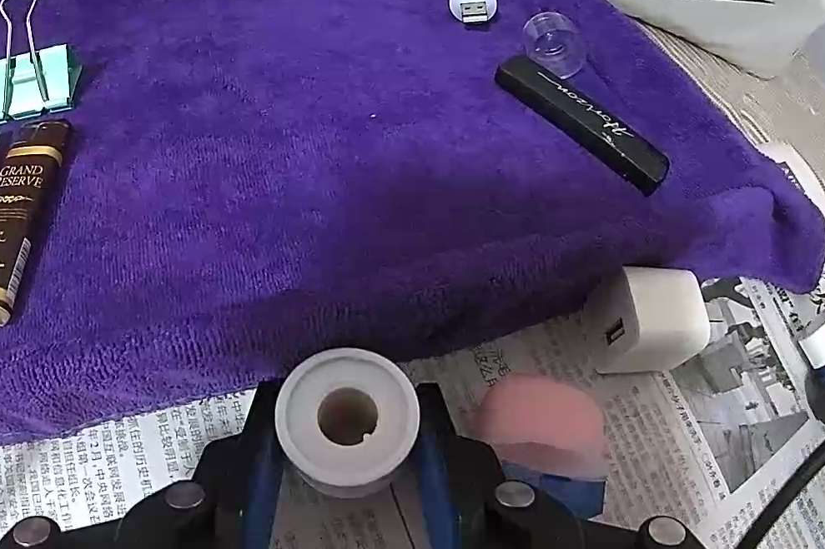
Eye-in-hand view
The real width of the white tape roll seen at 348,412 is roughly 1.1 inches.
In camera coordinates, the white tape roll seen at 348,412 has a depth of 4.2 inches.
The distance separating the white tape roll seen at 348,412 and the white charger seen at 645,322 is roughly 3.2 inches.
